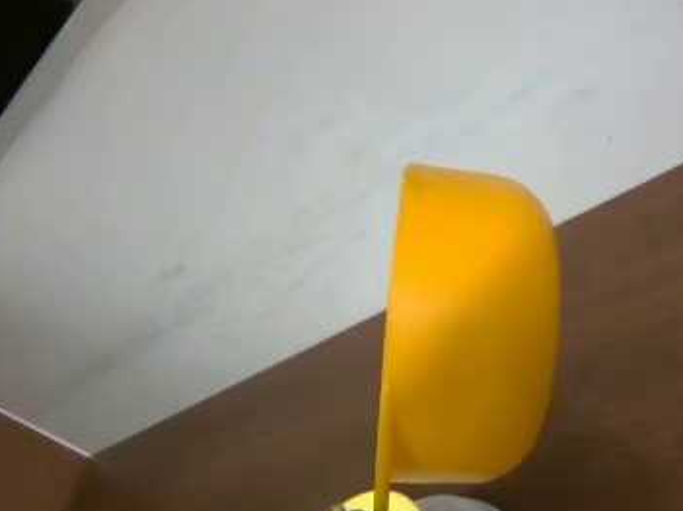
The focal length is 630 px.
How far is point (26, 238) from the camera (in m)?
0.694
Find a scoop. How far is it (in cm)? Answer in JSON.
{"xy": [471, 327], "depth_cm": 10.1}
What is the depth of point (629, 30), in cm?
43.4
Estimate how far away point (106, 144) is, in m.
0.581
